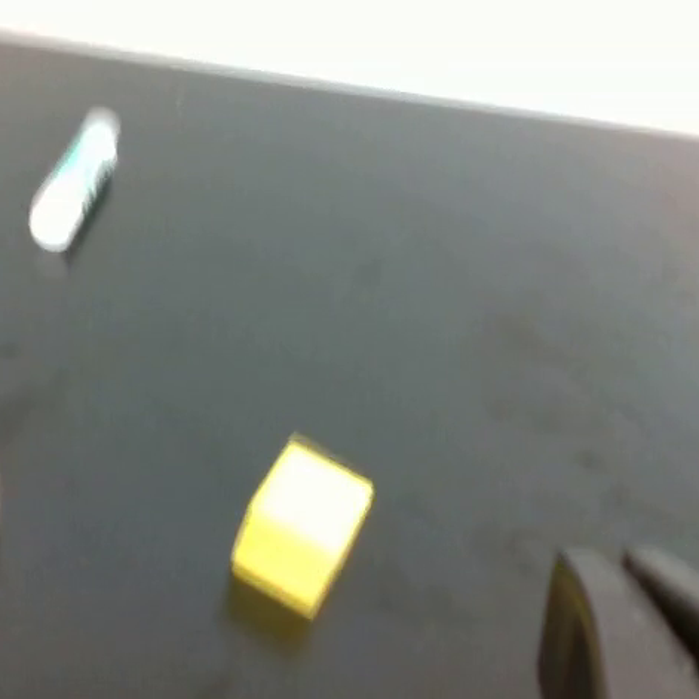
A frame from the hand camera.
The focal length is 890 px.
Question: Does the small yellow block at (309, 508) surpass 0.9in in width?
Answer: Yes.

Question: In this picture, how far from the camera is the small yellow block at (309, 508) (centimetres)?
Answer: 34

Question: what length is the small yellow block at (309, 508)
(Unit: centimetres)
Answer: 6

